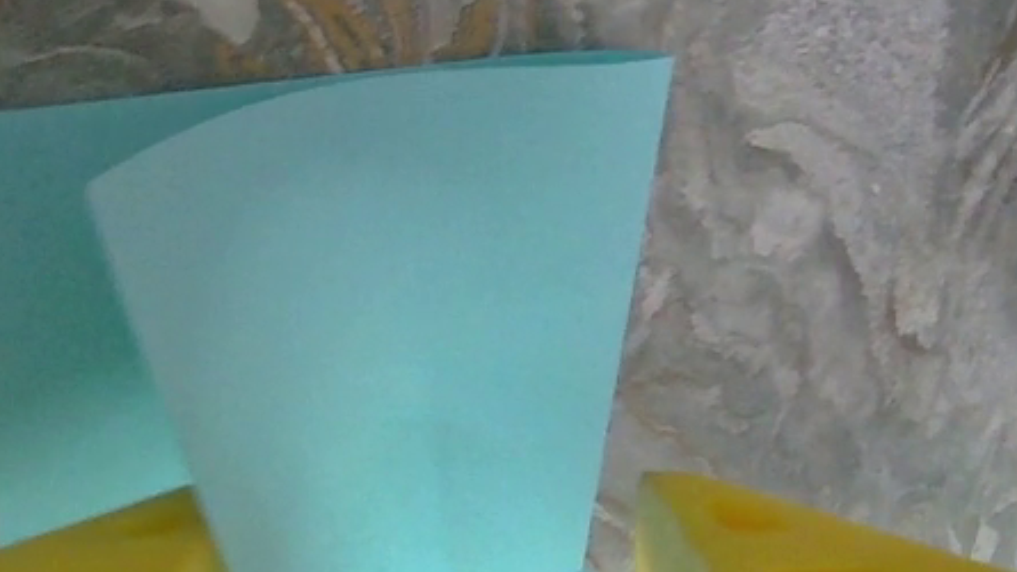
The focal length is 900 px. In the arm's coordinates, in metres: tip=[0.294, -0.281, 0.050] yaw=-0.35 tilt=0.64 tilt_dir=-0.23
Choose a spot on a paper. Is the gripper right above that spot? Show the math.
Paper: at (341, 239)
Going straight down, the gripper lands at: (316, 402)
Offset right in the image ≈ 0.007 m
Offset up in the image ≈ 0.019 m
Image right, in the arm's axes = (cos(yaw), sin(yaw)) = (cos(-0.35), sin(-0.35)) = (0.939, -0.343)
Image up, in the arm's axes = (-sin(yaw), cos(yaw)) = (0.343, 0.939)
Move = offset right × image right + offset up × image up = 0.007 × (0.939, -0.343) + 0.019 × (0.343, 0.939) = (0.013, 0.015) m
Target = tip + move = (0.294, -0.281) + (0.013, 0.015) = (0.307, -0.266) m
Distance to move = √(0.013² + 0.015²) = 0.01985 m
Lined up (within 0.02 m)? 0.01985 < 0.02, so yes
